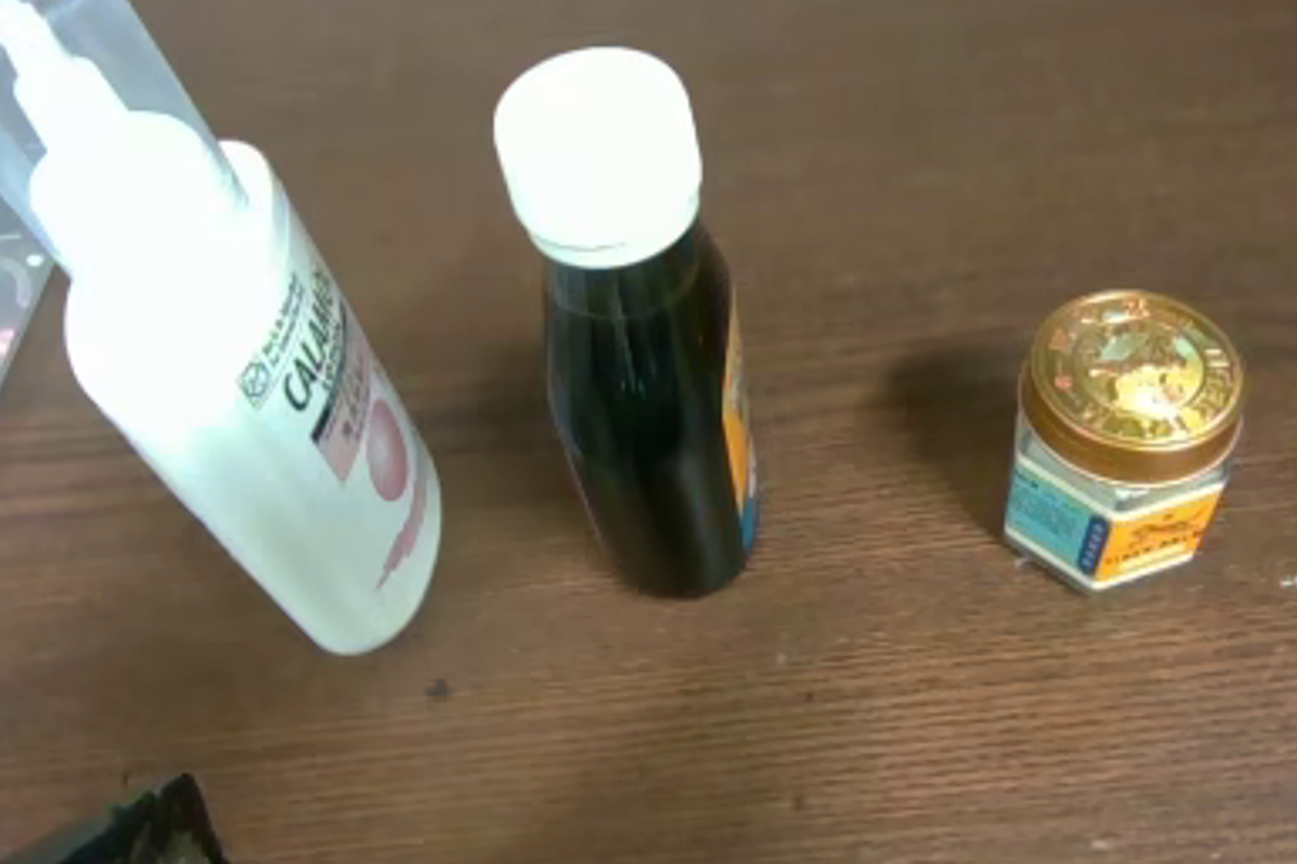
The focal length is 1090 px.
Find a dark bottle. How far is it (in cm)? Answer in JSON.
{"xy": [593, 126], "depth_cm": 16.2}
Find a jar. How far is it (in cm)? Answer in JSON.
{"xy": [1130, 395], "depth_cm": 19.5}
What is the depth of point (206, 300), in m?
0.169
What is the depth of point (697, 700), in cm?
22.5
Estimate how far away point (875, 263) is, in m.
0.297
